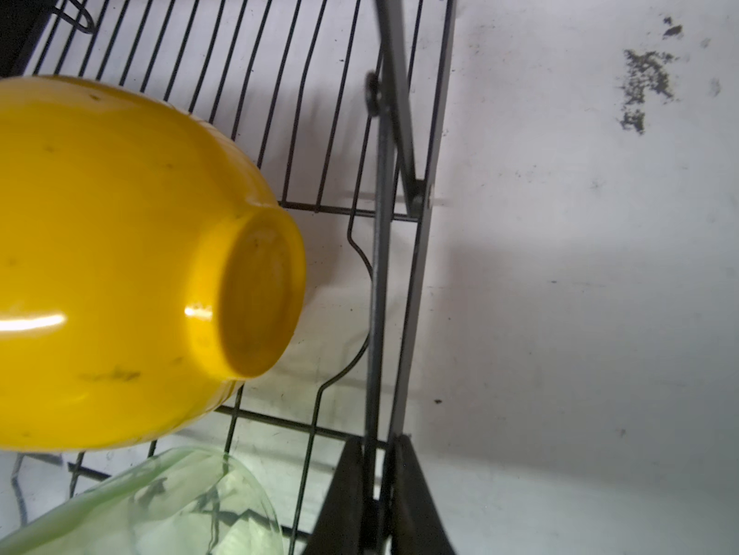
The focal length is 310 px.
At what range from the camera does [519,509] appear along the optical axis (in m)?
0.130

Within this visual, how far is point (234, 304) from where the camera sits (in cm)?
8.1

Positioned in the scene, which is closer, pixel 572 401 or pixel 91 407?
pixel 91 407

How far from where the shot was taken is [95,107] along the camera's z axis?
7.7 centimetres

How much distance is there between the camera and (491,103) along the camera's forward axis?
6.53 inches

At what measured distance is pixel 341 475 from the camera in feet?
0.250

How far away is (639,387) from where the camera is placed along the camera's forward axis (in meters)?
0.130

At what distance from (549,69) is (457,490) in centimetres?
20.3

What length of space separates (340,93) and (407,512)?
18.2 centimetres

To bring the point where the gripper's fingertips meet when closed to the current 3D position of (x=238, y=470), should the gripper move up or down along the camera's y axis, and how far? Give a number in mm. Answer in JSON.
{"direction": "down", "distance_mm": 37}

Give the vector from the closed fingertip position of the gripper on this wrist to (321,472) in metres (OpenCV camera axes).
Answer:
(-0.023, 0.035, 0.050)

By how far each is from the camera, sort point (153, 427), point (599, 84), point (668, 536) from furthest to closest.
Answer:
point (599, 84) → point (668, 536) → point (153, 427)

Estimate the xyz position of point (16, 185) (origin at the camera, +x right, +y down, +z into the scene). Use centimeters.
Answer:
(-7.0, -1.7, 6.3)

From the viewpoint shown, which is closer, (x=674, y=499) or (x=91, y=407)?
(x=91, y=407)

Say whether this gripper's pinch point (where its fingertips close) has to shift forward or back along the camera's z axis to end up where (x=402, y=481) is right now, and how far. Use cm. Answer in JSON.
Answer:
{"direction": "back", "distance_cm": 2.2}

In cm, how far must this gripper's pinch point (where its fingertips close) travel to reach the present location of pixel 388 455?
0.6

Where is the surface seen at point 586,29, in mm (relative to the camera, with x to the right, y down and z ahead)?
(119, -128, 166)

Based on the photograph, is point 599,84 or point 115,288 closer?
point 115,288

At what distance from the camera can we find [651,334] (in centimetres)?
13.3

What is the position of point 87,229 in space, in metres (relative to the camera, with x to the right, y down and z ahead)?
(-0.059, -0.010, 0.067)

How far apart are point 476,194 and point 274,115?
0.398 feet

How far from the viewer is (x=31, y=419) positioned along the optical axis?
68 mm

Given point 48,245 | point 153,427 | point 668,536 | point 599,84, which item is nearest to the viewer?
point 48,245

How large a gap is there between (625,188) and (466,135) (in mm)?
80

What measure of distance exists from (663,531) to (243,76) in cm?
29.0

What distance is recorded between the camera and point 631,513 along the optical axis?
12.3 centimetres

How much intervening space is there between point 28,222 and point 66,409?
0.038 meters
